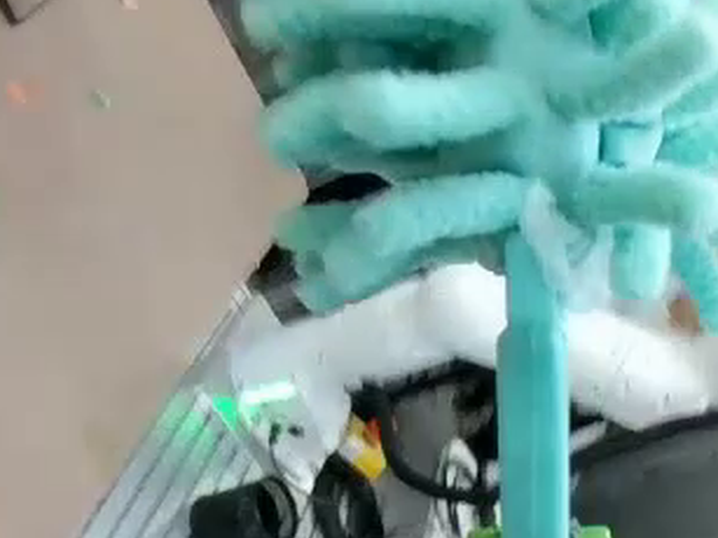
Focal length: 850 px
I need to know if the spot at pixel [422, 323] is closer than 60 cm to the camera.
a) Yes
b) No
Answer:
b)
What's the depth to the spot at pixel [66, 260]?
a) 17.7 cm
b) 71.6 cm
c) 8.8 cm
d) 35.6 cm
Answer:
b)
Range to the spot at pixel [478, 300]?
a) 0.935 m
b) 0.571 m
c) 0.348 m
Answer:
a)
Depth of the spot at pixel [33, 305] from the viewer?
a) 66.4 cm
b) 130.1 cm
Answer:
a)
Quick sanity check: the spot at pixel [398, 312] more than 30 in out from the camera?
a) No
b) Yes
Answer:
b)
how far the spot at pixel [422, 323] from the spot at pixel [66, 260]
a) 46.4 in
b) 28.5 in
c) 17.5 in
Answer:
c)
